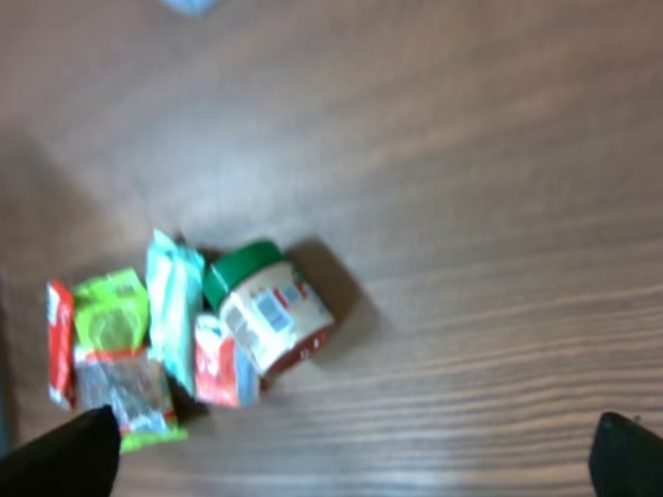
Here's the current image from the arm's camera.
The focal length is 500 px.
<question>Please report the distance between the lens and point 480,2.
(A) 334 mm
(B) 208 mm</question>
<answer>(A)</answer>
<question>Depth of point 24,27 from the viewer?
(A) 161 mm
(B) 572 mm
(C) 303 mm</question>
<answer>(B)</answer>
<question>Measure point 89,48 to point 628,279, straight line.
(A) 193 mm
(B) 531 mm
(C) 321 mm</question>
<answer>(B)</answer>
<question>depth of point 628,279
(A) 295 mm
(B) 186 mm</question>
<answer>(A)</answer>
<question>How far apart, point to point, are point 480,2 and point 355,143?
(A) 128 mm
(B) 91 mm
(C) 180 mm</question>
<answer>(A)</answer>
